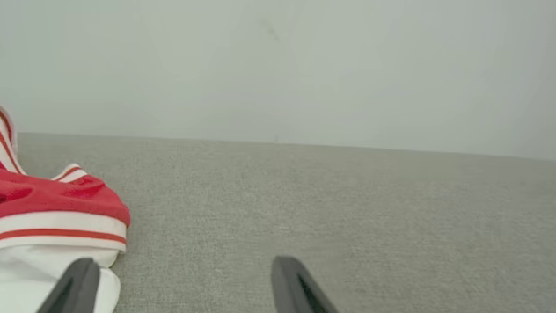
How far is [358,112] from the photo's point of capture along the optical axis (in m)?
0.699

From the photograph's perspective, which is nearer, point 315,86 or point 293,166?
point 293,166

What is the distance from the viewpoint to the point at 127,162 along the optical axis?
34.1 cm

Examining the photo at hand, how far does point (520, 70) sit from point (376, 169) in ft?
1.431

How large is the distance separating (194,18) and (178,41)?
0.036 m

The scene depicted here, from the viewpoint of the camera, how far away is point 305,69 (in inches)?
25.45

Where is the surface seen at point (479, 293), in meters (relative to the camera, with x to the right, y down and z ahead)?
(0.113, 0.079, 0.270)

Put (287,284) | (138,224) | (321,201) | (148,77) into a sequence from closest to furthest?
(287,284)
(138,224)
(321,201)
(148,77)

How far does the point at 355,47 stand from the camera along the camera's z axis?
2.135 ft

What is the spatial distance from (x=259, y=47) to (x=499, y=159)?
311 millimetres

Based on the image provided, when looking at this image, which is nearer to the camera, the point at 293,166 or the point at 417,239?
the point at 417,239

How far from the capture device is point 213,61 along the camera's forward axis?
604 mm

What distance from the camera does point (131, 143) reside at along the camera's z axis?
1.250ft

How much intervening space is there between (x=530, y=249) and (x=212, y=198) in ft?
0.704

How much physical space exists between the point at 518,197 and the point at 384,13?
12.92 inches

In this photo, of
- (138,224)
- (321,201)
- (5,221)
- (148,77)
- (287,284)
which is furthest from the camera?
(148,77)

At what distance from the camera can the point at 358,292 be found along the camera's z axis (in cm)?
24.7

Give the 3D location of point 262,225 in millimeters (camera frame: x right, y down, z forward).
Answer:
(-10, 45, 287)

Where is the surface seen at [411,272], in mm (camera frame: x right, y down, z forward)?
(77, 69, 273)

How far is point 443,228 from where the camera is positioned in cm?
32.8

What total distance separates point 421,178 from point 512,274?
5.12 inches

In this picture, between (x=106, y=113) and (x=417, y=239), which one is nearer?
(x=417, y=239)

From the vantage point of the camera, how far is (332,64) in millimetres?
654
